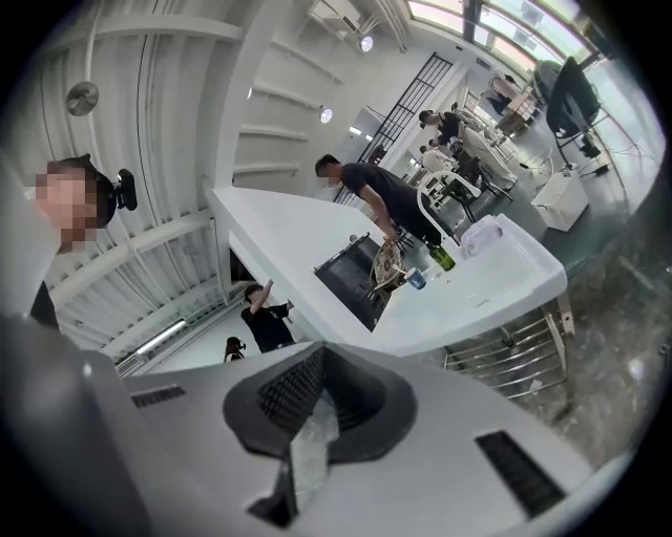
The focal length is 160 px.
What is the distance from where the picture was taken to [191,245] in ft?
6.239

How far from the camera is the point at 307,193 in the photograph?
727.5cm

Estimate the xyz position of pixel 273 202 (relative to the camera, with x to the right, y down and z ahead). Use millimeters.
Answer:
(-1128, -1338, 3006)

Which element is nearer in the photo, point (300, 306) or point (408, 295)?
point (408, 295)

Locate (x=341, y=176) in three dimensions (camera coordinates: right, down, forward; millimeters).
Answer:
(99, -718, 1138)

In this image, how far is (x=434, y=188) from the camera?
4266 millimetres

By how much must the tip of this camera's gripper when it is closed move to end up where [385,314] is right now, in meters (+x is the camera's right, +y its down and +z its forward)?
(0.299, 0.181, 0.669)

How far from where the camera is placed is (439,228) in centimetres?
55.7

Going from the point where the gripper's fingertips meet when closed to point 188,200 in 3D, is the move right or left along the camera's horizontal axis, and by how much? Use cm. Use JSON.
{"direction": "left", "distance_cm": 163.0}

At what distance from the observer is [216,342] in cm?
333.7

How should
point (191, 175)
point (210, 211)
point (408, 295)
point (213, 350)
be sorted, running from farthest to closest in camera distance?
point (213, 350)
point (210, 211)
point (191, 175)
point (408, 295)

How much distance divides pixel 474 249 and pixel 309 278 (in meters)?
1.109

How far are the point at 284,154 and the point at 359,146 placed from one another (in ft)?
10.469

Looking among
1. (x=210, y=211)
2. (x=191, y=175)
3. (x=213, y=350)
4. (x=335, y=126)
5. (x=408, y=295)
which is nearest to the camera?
(x=408, y=295)

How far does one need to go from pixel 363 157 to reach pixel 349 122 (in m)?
1.564

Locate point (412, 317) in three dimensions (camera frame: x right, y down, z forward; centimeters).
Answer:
(31.9, 18.8, 55.8)

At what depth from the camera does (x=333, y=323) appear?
46.21 inches

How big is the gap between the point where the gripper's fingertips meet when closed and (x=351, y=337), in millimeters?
1186

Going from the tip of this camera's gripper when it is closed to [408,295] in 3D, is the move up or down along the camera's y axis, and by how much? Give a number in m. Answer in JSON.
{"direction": "down", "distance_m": 0.081}

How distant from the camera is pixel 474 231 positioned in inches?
18.64

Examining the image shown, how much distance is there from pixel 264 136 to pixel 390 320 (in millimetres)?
6791

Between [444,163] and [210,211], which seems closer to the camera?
[210,211]

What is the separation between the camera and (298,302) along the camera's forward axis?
126.4 centimetres

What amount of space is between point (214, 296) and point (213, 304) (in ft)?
1.365

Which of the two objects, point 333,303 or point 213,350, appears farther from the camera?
point 213,350

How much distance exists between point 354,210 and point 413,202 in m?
3.601

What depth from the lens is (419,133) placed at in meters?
4.013
